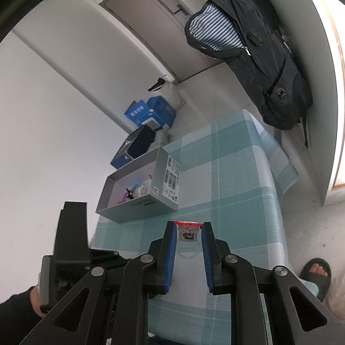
how far the surface at (209, 253) from the red-topped charm located at (188, 231)
Measure in mm. No need to be exact.
About 44 millimeters.
Is the gap between the camera and the red-topped charm located at (188, 231) smaller than 50 millimeters?
No.
Tell me the distance from the camera to the surface at (209, 253). Measure in mm. No need to be exact.
About 80 millimeters.
Tell me which of the surface at (194, 157) and the surface at (173, 68) is more distant from the lens.
The surface at (173, 68).
The surface at (180, 48) is how far from the camera, in mm? No need to be exact.
About 1823 millimeters.
If I drew a straight line from the surface at (180, 48) to the surface at (229, 104), how long would it be, in mm? No need to be exact.
About 1464 millimeters.
